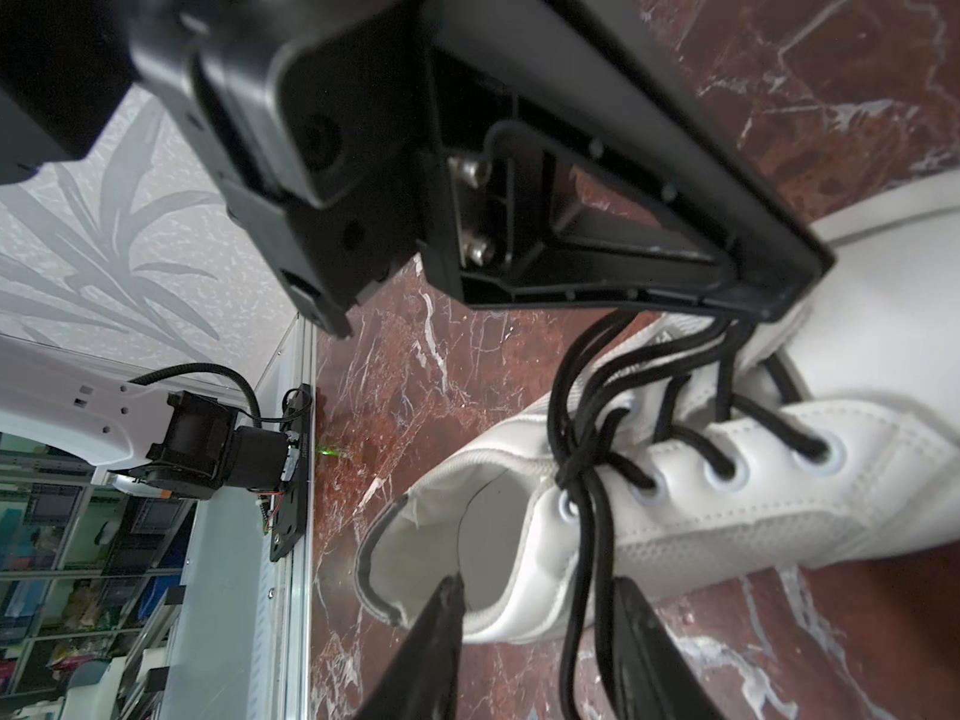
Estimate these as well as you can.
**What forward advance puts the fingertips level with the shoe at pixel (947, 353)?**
13 millimeters.

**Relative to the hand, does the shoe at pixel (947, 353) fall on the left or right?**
Right.

